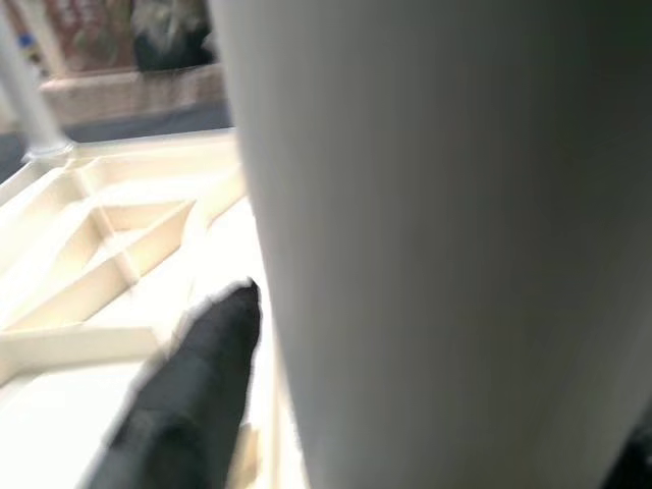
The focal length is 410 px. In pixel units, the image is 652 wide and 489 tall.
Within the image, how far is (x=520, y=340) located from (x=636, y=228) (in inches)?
0.75

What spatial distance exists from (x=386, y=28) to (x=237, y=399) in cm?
6.5

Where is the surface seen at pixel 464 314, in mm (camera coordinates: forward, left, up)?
(53, -18, -10)

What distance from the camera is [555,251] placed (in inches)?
1.86

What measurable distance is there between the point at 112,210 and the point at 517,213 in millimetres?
392

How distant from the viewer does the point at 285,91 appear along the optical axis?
0.153 ft

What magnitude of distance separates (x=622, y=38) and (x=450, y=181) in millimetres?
19

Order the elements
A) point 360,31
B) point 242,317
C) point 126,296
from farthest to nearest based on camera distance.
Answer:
1. point 126,296
2. point 242,317
3. point 360,31

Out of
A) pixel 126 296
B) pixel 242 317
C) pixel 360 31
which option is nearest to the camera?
pixel 360 31

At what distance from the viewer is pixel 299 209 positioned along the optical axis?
0.176 ft

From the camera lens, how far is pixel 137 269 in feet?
1.045

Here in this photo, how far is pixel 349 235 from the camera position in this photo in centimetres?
5.1

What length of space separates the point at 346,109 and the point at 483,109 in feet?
0.045

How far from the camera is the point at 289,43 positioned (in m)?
0.044

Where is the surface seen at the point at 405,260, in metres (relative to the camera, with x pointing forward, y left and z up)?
(0.051, -0.010, -0.003)

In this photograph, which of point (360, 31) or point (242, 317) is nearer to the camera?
point (360, 31)

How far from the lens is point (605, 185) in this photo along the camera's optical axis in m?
0.043

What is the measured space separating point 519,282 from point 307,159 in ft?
0.097

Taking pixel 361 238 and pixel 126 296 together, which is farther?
pixel 126 296

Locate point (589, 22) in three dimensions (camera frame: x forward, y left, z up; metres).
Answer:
(0.036, -0.023, 0.019)

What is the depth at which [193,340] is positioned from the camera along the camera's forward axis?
77 mm

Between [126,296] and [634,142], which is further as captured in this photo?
[126,296]

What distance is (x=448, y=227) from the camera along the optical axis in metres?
0.047
